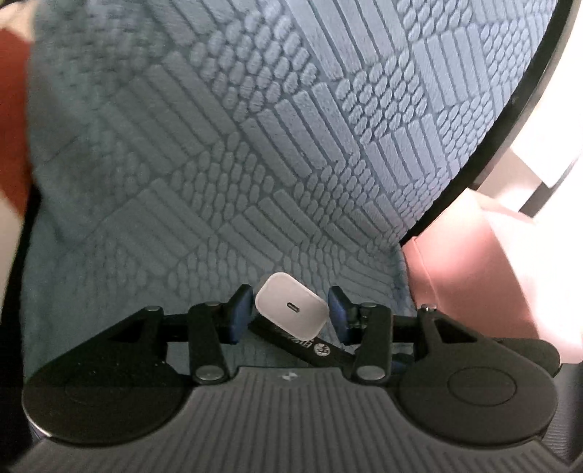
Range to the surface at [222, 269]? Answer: Approx. 0.19 meters.
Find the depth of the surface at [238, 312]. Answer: Approx. 0.10 meters.
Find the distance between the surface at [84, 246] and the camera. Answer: Approx. 0.14 meters.
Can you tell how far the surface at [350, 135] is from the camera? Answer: Approx. 0.16 meters.
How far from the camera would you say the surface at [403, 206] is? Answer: Approx. 0.22 meters.
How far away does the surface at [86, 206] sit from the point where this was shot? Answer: Approx. 0.13 meters.
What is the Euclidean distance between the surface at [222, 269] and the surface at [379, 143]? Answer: Approx. 0.14 meters.
